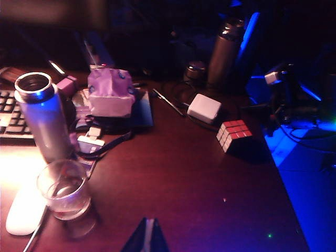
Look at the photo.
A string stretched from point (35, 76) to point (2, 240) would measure 29 centimetres.
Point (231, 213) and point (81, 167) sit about 32 centimetres from each other.
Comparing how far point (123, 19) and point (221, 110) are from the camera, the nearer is point (221, 110).
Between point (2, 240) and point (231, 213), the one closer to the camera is point (2, 240).
